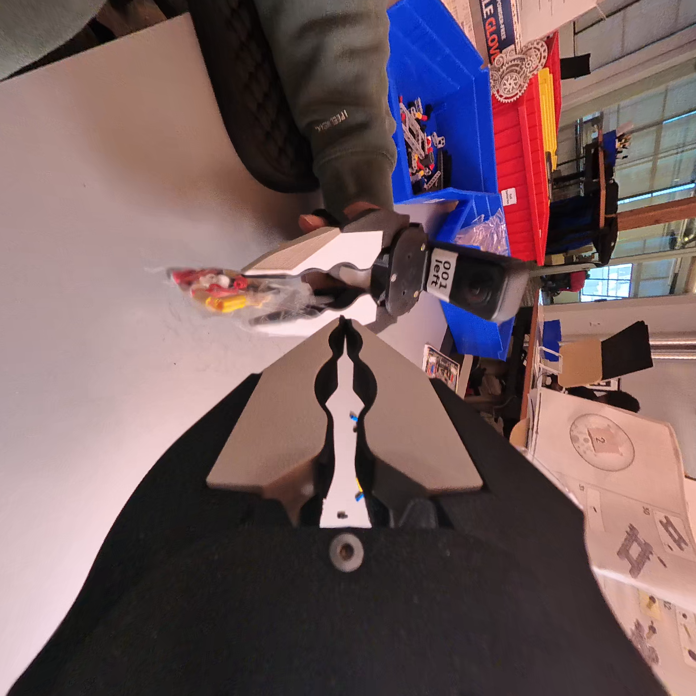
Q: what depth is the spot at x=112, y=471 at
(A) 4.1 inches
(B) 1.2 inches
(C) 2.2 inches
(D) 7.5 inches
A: (D)
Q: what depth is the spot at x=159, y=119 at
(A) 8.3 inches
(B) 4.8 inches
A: (A)
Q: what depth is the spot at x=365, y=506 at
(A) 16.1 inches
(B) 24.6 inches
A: (A)
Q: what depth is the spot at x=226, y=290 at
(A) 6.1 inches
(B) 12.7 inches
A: (A)
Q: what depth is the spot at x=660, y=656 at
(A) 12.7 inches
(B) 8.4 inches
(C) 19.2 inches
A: (A)
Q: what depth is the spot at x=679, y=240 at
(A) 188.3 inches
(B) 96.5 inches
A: (A)
